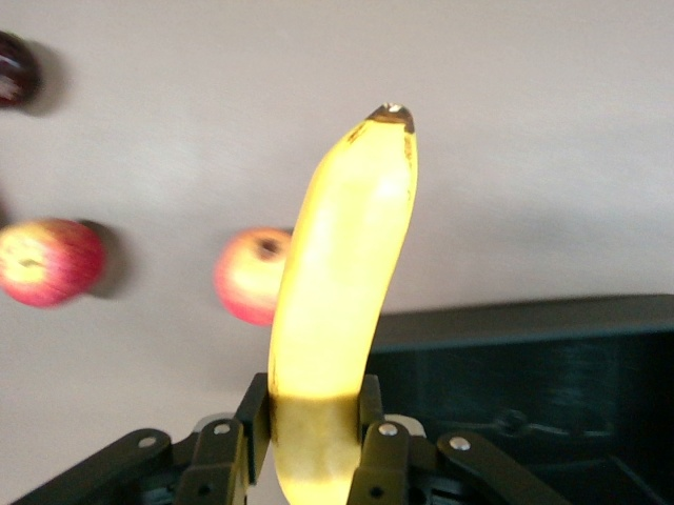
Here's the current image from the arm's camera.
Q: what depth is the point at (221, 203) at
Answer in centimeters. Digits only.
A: 36.4
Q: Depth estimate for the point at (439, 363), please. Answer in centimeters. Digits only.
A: 37.6
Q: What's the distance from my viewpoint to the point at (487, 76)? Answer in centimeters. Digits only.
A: 33.9
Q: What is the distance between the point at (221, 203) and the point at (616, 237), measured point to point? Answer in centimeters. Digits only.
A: 34.8
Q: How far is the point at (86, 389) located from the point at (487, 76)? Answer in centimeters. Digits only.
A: 47.1
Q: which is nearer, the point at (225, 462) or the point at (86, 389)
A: point at (225, 462)
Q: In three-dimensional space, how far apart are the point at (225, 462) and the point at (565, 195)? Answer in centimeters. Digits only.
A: 35.1
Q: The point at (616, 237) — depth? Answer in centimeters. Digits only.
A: 35.2
